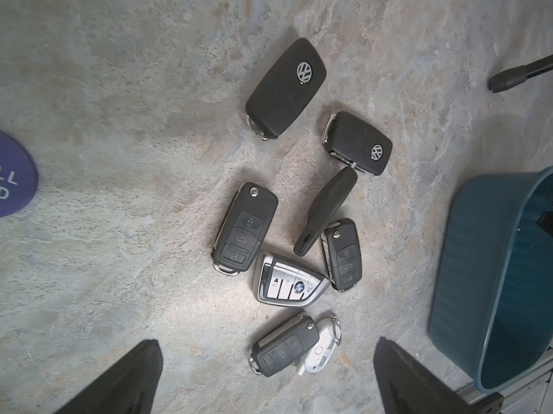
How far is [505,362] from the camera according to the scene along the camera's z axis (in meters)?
0.301

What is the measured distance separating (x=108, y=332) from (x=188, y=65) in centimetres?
18.0

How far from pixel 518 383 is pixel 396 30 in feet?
2.113

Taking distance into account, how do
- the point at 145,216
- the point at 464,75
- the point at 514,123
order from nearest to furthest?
the point at 145,216 → the point at 464,75 → the point at 514,123

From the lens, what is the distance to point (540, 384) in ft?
1.636

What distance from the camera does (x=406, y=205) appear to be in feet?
0.822

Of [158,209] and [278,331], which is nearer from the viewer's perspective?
[158,209]

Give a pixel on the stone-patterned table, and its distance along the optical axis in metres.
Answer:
[107, 89], 0.135 metres

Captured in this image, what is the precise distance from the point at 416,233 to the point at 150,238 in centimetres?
26.8

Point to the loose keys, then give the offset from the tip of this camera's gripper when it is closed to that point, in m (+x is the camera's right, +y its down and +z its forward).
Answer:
[246, 227], offset (-0.020, -0.039, 0.075)

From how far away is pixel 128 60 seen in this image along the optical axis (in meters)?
0.137

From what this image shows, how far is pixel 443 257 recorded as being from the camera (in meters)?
0.286

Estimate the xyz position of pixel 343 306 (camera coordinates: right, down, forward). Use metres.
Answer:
(0.071, 0.099, 0.245)

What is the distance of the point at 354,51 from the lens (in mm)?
193

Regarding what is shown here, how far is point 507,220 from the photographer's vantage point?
227 millimetres

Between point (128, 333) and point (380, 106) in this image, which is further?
point (380, 106)

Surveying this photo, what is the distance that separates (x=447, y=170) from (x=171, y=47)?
285 millimetres

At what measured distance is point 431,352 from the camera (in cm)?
33.0

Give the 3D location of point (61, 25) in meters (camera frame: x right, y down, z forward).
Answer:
(-0.114, -0.090, 0.123)
